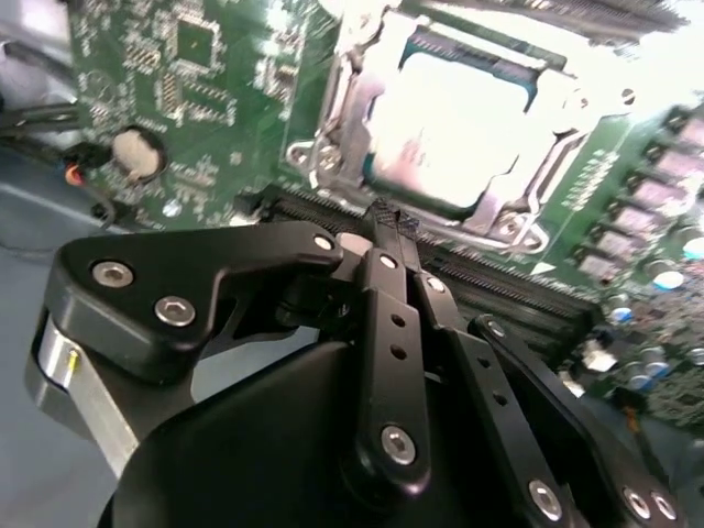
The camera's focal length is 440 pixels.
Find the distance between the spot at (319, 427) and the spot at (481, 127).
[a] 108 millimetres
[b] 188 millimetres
a
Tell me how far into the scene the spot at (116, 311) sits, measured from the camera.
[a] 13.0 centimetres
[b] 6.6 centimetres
b
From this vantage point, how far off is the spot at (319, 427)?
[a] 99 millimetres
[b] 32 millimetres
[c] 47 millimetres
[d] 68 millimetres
d
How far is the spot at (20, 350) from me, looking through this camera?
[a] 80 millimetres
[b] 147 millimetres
b
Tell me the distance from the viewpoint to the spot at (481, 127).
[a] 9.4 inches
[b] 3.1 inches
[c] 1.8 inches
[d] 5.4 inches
d
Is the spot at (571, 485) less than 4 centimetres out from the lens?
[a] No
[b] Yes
a
